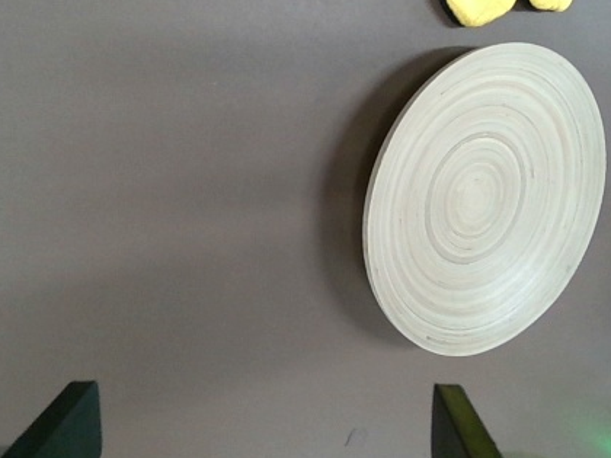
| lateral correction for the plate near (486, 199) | right |
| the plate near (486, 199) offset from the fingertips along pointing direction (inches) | 15.6 |
